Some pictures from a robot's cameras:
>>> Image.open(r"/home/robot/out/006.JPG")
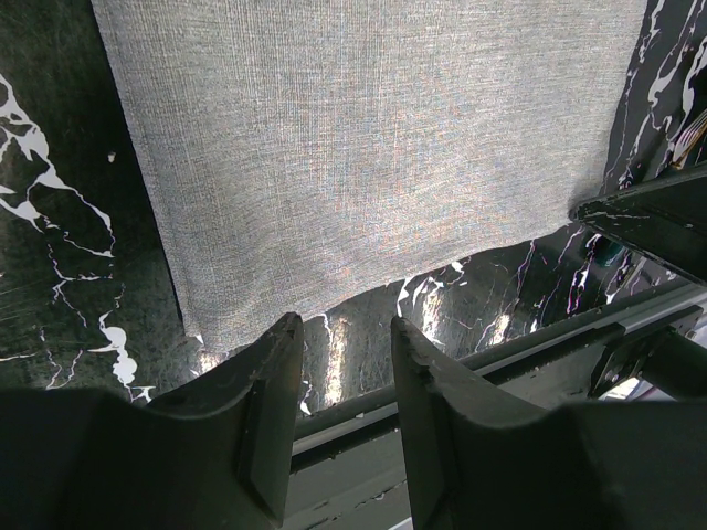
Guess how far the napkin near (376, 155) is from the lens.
around 17.9 cm
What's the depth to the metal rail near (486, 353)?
around 31.2 cm
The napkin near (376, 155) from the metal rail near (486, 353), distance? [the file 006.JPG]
around 19.2 cm
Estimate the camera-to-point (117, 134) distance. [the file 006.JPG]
around 13.2 cm
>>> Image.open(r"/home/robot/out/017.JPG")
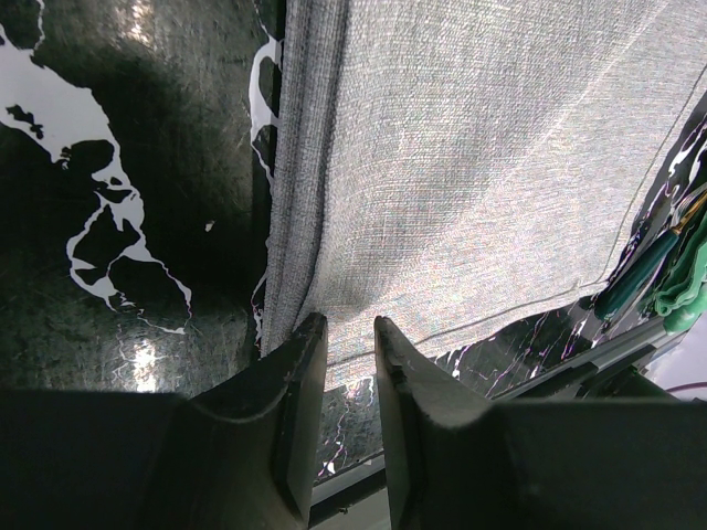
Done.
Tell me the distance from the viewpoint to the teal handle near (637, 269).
around 32.8 cm
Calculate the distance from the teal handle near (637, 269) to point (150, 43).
around 35.8 cm
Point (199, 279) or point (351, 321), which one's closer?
point (199, 279)
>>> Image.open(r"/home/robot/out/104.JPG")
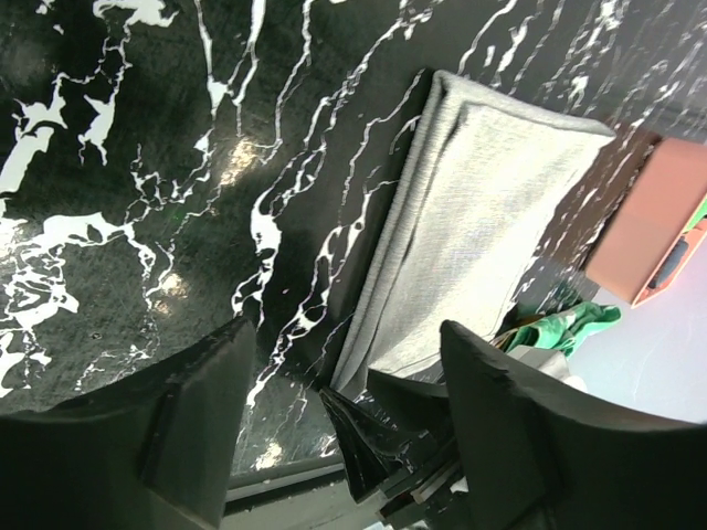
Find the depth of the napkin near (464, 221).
around 32.1 cm
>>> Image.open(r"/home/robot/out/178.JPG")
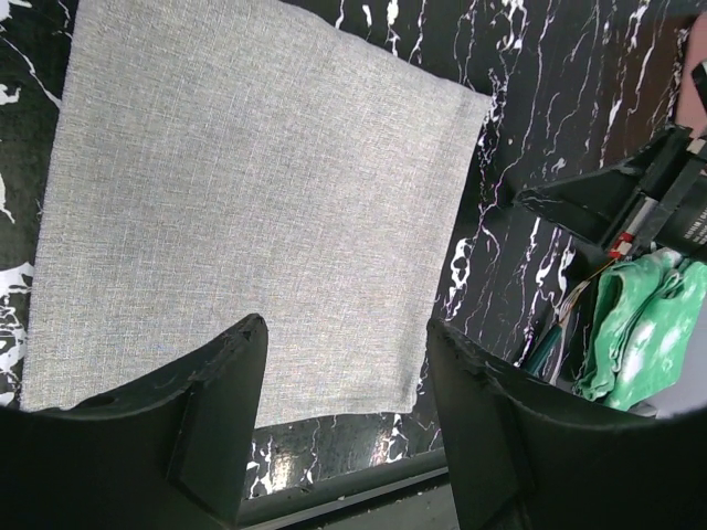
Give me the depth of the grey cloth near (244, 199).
around 24.2 cm
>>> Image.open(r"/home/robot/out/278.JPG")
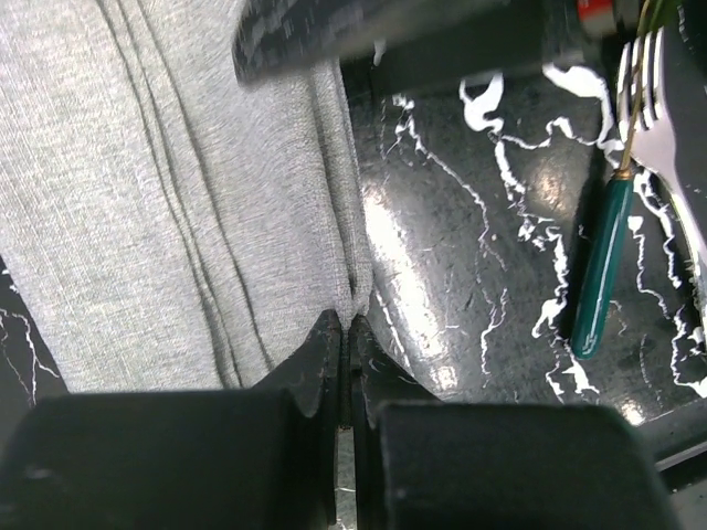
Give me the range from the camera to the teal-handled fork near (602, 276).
around 19.3 cm
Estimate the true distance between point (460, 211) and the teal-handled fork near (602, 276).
around 7.0 cm
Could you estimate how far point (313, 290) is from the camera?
around 17.8 cm
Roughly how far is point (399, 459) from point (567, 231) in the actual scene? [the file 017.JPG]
around 19.3 cm
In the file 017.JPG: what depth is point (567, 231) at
around 23.2 cm
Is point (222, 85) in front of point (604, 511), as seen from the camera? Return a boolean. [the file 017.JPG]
false
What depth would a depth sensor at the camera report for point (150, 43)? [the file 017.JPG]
around 8.4 cm
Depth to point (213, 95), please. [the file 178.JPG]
around 21.8 cm
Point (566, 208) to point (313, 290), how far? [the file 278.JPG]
around 12.4 cm
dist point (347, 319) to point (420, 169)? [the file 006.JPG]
around 8.3 cm
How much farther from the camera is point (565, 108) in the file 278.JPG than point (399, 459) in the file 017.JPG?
11.1 cm
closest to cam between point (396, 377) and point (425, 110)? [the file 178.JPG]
point (425, 110)
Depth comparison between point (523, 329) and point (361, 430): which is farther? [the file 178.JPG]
point (523, 329)
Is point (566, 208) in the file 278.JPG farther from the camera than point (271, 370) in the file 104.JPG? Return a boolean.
false
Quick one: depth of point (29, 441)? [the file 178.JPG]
around 4.4 cm
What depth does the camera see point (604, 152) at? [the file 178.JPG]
around 45.0 cm
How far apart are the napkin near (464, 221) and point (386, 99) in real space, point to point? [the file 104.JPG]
around 13.2 cm
